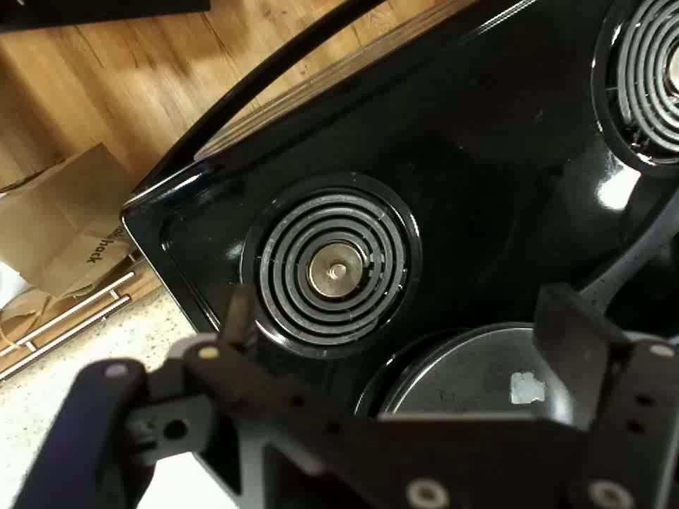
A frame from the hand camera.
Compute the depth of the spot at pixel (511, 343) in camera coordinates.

Roughly 50.7 centimetres.

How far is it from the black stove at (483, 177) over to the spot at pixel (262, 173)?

Roughly 23.0 centimetres in a straight line.

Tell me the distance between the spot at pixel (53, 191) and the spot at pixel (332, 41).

About 81.2 centimetres, straight-line.

